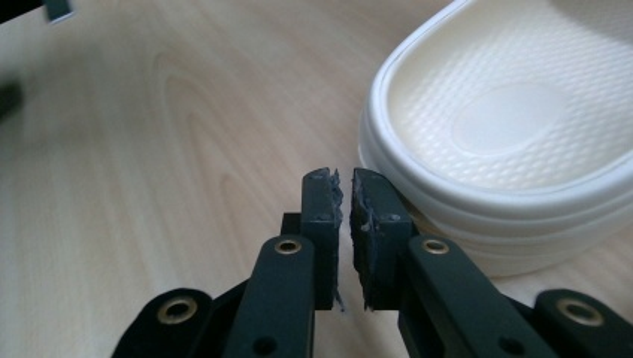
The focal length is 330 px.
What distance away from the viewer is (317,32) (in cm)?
19.9

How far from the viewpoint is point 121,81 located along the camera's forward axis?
0.677ft

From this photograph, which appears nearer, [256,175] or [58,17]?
[256,175]

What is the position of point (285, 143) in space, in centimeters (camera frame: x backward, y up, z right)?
(-15.8, 1.7, -1.5)

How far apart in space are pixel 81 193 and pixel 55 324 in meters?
0.063

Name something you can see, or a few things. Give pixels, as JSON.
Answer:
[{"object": "cream clog", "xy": [515, 127]}]

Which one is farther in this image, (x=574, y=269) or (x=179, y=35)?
(x=179, y=35)

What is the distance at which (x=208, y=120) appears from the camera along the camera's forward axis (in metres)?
0.175

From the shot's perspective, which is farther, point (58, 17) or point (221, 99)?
point (58, 17)

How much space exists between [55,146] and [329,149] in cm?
15.9

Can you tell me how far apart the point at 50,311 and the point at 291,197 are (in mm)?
111

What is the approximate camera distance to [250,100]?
0.178 m

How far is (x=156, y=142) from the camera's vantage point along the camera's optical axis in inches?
6.82

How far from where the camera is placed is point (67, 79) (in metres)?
0.217

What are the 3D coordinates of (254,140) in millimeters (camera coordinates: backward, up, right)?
(-163, 19, -31)

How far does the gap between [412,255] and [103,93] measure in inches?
8.52

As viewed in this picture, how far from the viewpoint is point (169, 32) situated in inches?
8.91

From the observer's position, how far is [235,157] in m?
0.159
